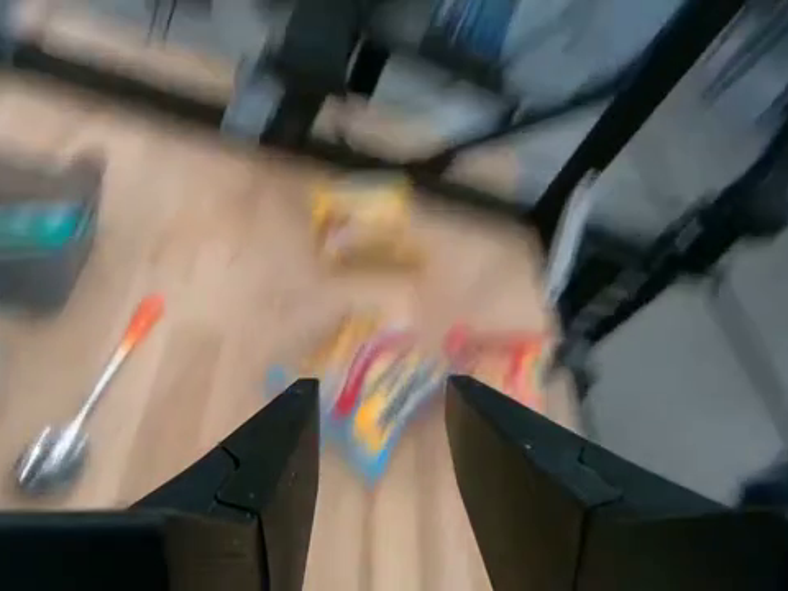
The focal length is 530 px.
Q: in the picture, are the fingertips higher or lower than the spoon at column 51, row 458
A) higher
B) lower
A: A
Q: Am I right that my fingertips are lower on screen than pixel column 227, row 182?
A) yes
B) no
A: A
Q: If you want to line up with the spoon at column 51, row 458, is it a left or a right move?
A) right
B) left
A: B
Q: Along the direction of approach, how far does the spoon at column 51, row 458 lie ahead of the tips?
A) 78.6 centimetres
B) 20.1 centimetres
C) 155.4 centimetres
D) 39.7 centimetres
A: B
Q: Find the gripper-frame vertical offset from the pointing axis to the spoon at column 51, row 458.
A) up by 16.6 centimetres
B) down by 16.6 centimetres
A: B
